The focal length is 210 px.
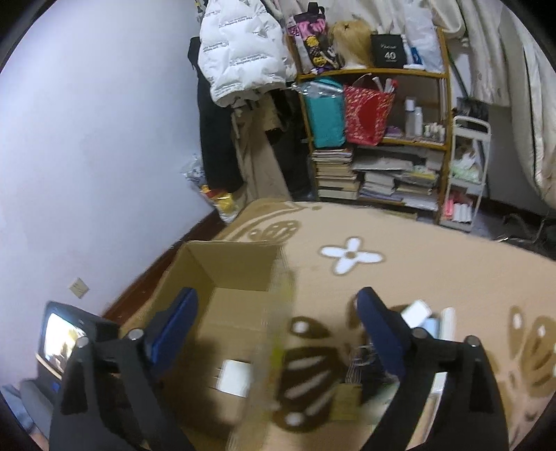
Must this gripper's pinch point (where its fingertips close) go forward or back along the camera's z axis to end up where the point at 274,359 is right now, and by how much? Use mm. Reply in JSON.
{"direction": "forward", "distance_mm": 70}

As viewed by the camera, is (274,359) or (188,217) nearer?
(274,359)

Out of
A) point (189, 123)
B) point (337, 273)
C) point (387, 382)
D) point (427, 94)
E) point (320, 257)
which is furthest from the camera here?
point (189, 123)

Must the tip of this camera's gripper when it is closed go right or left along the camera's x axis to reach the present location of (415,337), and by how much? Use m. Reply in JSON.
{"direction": "right", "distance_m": 0.054}

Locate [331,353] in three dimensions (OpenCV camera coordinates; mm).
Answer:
(67, 155, 232)

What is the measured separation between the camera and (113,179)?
0.778 meters

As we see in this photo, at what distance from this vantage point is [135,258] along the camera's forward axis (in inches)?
37.46

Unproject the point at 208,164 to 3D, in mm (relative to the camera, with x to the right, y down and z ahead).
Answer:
(-345, -321, 986)

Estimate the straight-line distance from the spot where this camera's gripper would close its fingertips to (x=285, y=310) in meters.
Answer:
0.135

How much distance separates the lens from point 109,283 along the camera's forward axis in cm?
83.7

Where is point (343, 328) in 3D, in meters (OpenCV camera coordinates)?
(0.087, 0.131, 0.253)

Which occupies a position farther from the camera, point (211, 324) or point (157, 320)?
point (211, 324)

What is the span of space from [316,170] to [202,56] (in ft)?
2.502

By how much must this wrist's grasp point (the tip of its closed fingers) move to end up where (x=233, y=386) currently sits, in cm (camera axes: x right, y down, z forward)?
(-5.4, 14.9, 7.0)

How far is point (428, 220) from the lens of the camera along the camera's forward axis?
92.7 cm

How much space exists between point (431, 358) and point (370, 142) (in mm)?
914

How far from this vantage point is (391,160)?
89.5 cm

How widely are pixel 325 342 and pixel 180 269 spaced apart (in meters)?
0.217

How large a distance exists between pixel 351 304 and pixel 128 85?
124.1 cm

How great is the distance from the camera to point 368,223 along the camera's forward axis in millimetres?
416

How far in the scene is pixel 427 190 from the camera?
861 mm

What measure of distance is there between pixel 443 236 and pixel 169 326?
45.3 centimetres

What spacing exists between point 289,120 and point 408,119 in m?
0.616

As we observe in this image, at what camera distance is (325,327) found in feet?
0.858

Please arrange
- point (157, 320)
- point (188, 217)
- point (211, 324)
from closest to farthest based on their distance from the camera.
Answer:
point (157, 320), point (211, 324), point (188, 217)

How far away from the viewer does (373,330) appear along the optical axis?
8.7 centimetres

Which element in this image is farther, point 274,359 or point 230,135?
point 230,135
